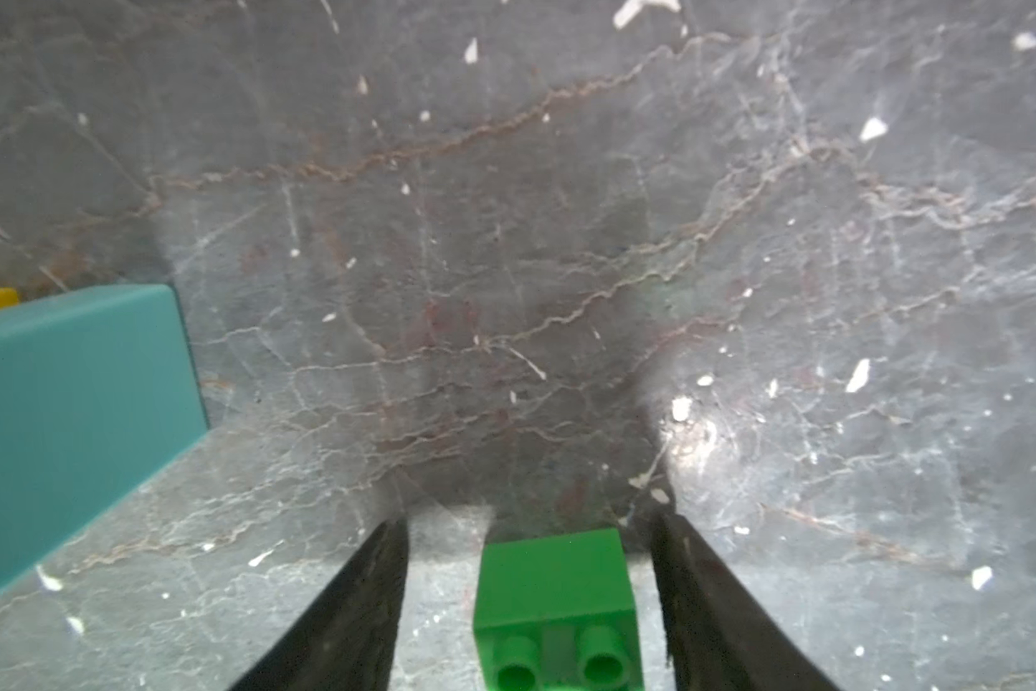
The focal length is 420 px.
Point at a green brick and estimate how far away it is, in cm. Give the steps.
Pixel: (554, 592)
Edges: (473, 632), (636, 613)
Apparent size = √((636 - 473)² + (632 - 613)²) = 164 px
Real size ≈ 3.0 cm
Distance from the camera = focal length · real size / apparent size = 420 · 3.0 / 164 = 7.7 cm
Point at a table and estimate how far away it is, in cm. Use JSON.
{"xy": [516, 243], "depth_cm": 7.9}
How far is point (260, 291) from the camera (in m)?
0.082
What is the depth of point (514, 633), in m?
0.078
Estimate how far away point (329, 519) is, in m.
0.095
